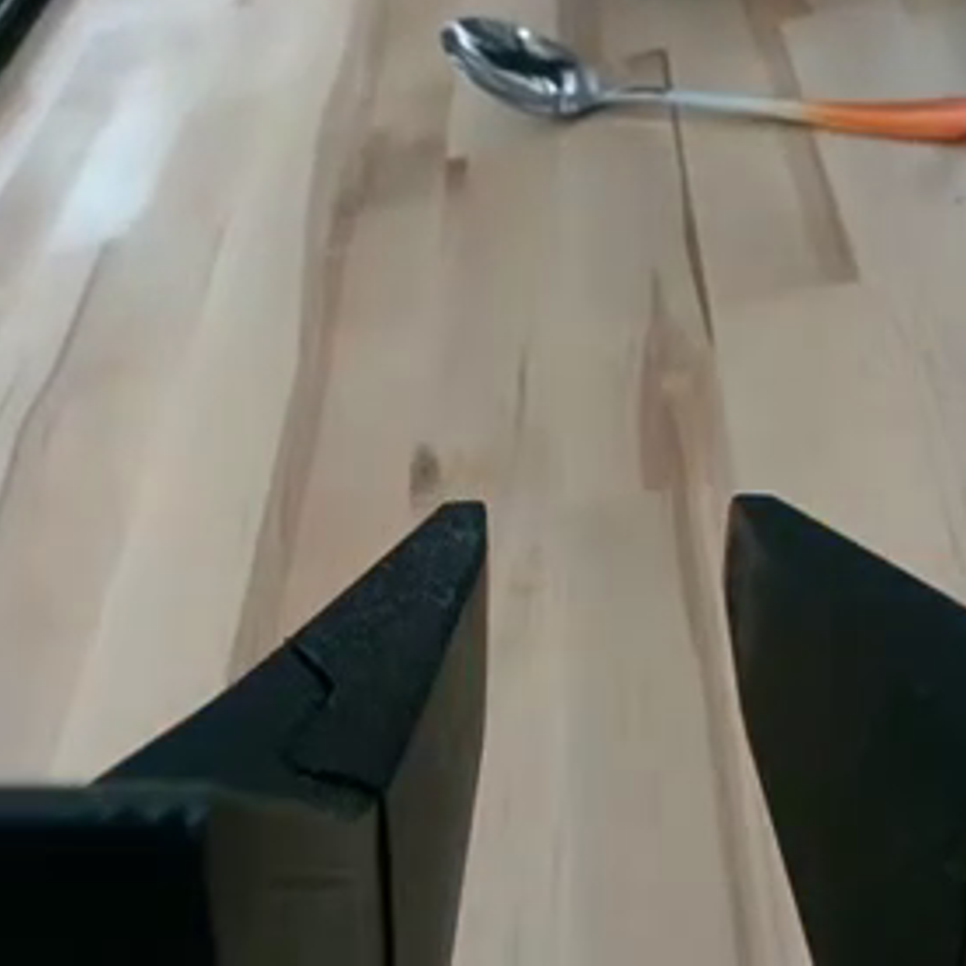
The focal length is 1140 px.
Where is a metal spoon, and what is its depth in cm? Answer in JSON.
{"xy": [519, 68], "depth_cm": 43.2}
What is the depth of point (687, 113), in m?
0.409
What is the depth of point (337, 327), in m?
0.377
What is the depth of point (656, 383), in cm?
31.8
